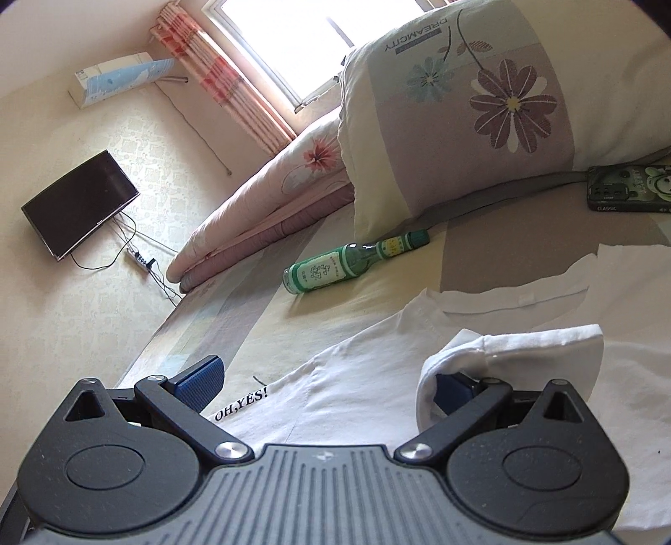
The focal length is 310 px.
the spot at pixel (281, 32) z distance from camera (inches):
74.1
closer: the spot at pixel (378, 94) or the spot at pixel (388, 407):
spot at pixel (388, 407)
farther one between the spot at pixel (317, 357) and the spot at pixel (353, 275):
spot at pixel (353, 275)
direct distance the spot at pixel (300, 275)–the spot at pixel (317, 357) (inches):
6.8
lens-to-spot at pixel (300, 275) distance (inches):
19.3
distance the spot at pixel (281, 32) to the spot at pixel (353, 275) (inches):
99.5
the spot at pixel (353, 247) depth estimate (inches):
17.5
